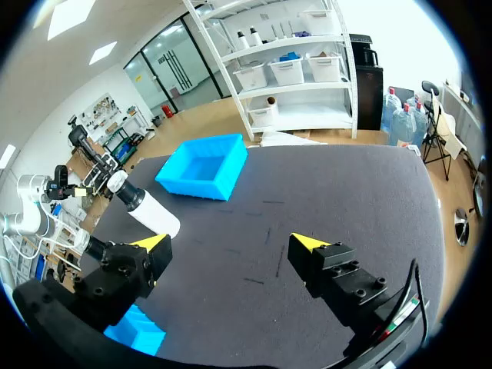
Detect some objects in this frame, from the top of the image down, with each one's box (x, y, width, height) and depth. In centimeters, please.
1. white bottle: [238, 31, 12, 19]; 107.7 cm
2. white plastic basket: [306, 55, 35, 27]; 91.1 cm
3. white plastic basket: [268, 58, 36, 27]; 106.4 cm
4. white plastic basket: [233, 63, 35, 28]; 126.7 cm
5. white metal shelf: [238, 75, 113, 25]; 124.4 cm
6. white plastic basket: [248, 101, 31, 27]; 150.0 cm
7. white metal shelf: [251, 104, 101, 29]; 152.3 cm
8. blue plastic bin: [155, 134, 93, 67]; 48.0 cm
9. white bottle: [107, 171, 73, 67]; 27.8 cm

